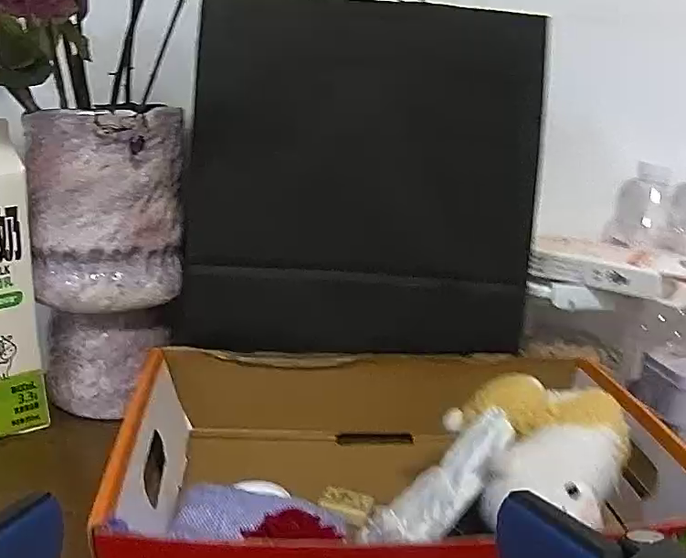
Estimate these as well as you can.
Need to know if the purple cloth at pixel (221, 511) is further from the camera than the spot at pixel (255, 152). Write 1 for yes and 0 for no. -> 0
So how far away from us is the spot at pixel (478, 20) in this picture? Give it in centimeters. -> 45.8 centimeters
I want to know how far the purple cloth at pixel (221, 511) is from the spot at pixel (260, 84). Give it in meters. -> 0.288 meters
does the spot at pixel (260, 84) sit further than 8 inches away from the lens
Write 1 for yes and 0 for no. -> 1
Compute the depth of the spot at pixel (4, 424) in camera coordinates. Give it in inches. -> 18.1 inches
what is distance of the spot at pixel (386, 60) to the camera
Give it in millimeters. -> 468 millimeters
